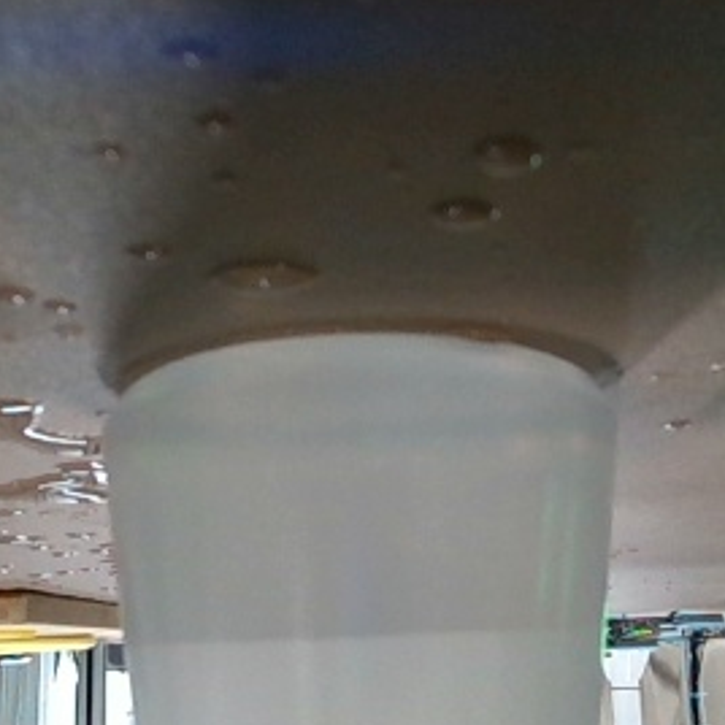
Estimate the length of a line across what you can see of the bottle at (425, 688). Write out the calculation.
Real span: about 5.9 cm
Edge pixels: (133, 688), (599, 688)
Apparent span = 599 - 133 = 466 px
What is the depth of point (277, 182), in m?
0.082
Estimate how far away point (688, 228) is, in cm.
9.4
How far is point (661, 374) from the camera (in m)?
0.148
